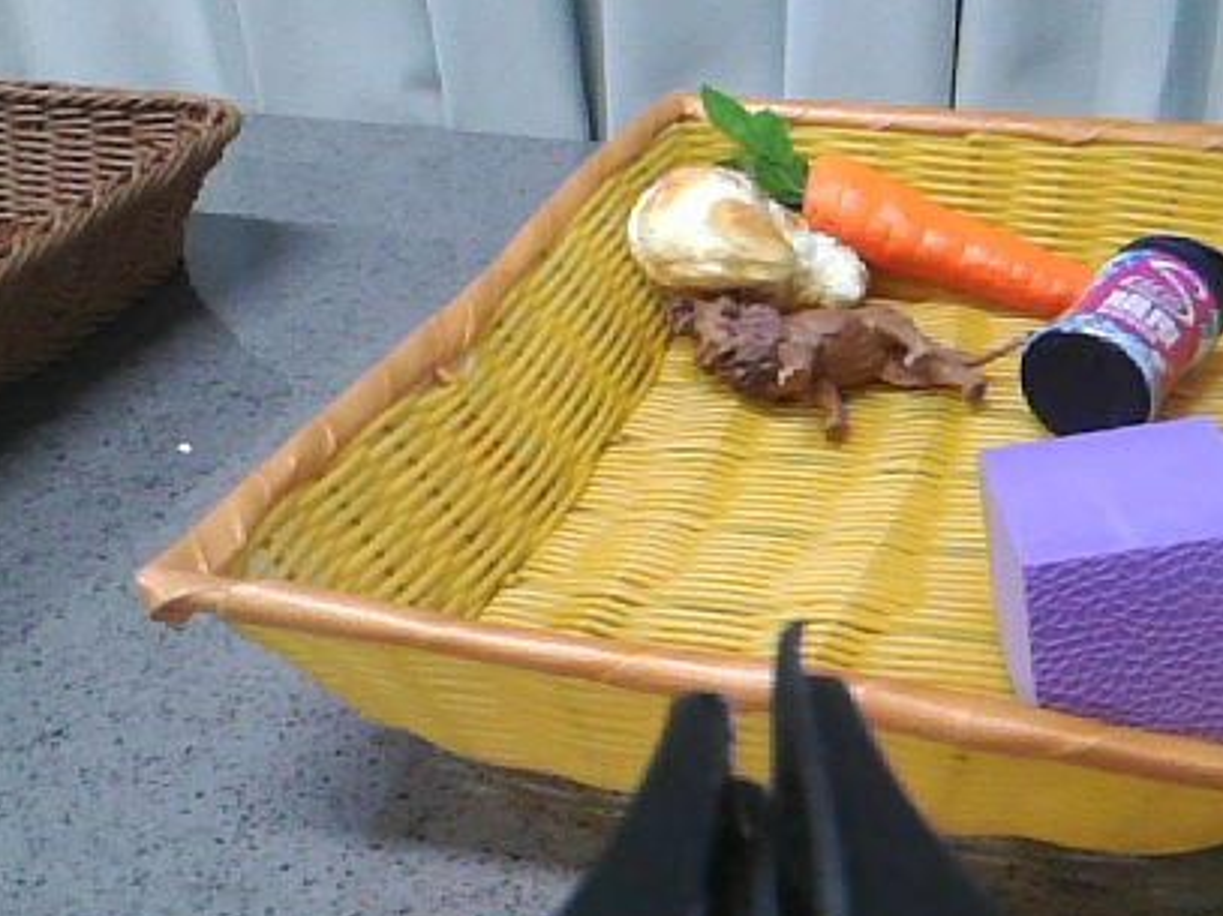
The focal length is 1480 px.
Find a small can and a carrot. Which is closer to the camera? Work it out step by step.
Small can: pixel (1101, 367), depth ≈ 48.6 cm
Carrot: pixel (854, 202), depth ≈ 58.7 cm
Compare the depths: 48.6 < 58.7
Closer to the camera: small can
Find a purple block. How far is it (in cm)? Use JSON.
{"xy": [1143, 548], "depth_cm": 32.7}
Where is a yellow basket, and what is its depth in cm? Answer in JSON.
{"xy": [536, 533], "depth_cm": 45.3}
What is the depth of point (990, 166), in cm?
61.3
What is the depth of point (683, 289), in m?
0.535
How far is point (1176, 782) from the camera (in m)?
0.283
